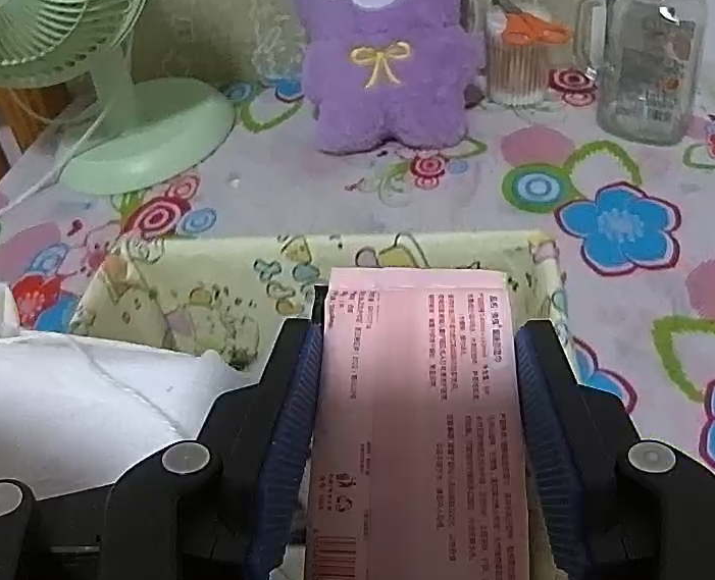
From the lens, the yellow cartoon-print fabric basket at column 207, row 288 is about 0.279 meters away.
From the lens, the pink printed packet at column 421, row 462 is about 0.110 meters away.
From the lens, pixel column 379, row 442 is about 0.113 meters away.
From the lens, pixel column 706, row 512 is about 0.067 meters away.
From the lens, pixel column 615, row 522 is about 0.073 meters away.
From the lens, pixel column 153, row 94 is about 0.552 meters away.
